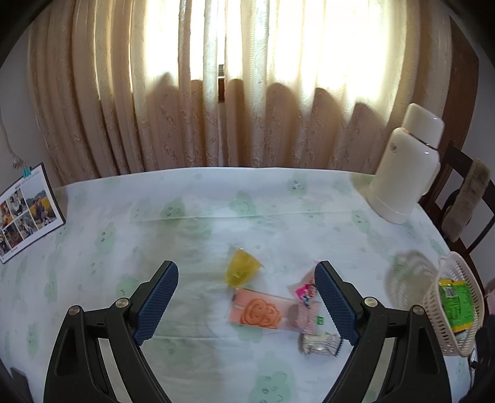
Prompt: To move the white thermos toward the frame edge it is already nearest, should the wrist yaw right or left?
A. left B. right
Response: A.

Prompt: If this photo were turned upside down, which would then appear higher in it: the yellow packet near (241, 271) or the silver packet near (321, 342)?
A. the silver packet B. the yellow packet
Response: A.

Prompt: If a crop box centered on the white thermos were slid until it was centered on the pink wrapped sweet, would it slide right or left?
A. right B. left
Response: B.

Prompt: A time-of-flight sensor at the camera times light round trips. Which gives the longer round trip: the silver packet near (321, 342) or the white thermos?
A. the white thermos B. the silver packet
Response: A.

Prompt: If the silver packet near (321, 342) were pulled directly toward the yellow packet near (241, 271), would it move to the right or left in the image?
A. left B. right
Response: A.

